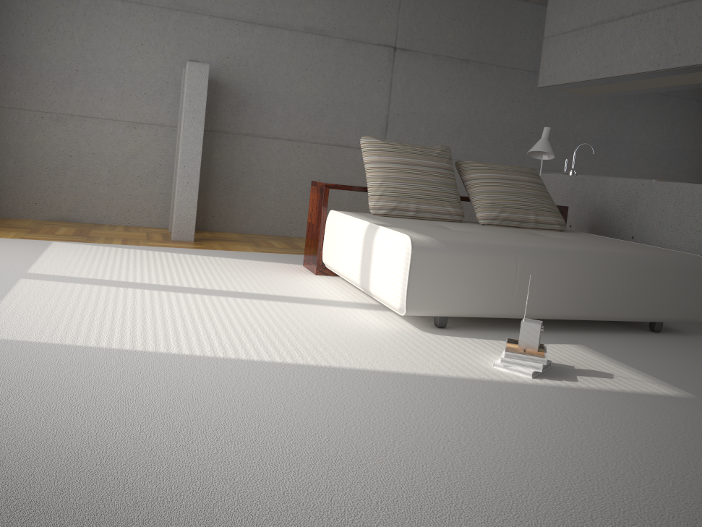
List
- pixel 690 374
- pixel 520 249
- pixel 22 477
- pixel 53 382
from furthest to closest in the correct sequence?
1. pixel 520 249
2. pixel 690 374
3. pixel 53 382
4. pixel 22 477

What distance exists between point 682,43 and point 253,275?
3960 mm

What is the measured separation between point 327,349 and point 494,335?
1105 millimetres

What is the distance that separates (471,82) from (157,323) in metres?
5.74

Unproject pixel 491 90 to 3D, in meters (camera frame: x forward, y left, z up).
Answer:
(7.81, -1.75, 2.15)

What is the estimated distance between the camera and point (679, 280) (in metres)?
4.07

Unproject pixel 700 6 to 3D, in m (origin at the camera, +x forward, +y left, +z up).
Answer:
(4.97, -2.80, 2.05)

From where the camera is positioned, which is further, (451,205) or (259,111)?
(259,111)

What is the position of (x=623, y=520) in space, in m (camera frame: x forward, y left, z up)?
(1.76, -0.72, -0.68)

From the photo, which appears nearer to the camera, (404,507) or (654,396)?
(404,507)

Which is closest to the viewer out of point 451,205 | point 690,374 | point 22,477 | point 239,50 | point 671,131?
point 22,477

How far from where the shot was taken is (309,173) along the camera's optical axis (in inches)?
286

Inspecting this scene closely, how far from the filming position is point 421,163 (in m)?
4.92

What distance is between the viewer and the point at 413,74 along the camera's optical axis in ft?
24.5

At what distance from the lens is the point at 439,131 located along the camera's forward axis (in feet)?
25.2

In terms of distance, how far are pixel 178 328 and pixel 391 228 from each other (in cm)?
137

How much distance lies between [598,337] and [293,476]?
2.63m

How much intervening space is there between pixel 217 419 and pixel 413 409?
71cm

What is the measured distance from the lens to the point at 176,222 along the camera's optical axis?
598cm

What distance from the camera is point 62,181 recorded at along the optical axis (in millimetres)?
6474

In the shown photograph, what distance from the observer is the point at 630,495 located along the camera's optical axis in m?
1.91

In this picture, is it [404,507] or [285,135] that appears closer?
[404,507]

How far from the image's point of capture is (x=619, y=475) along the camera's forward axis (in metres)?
2.03
